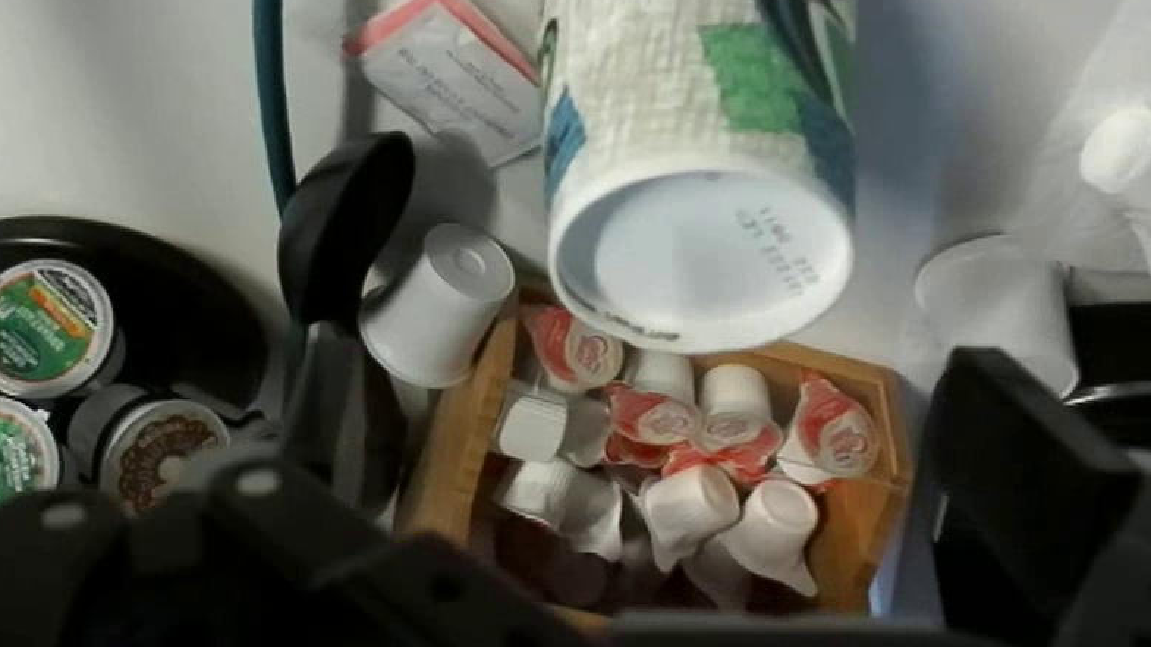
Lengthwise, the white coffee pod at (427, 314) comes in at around six centimetres.
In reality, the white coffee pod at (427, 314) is four centimetres wide.
